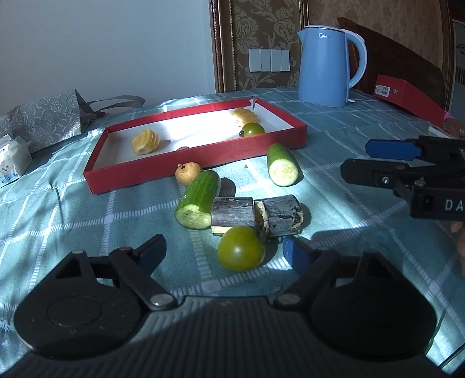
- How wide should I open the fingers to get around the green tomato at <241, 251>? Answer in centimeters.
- About 3.1 cm, judging by the image.
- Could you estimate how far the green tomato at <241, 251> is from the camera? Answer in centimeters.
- About 13.2 cm from the camera.
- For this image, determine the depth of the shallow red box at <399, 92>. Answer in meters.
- Depth: 0.498 m.
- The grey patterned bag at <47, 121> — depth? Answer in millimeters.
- It's about 382 mm away.
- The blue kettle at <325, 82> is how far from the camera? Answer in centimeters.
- Depth: 49.0 cm.
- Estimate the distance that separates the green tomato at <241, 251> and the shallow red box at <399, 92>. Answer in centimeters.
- The distance is about 76.5 cm.
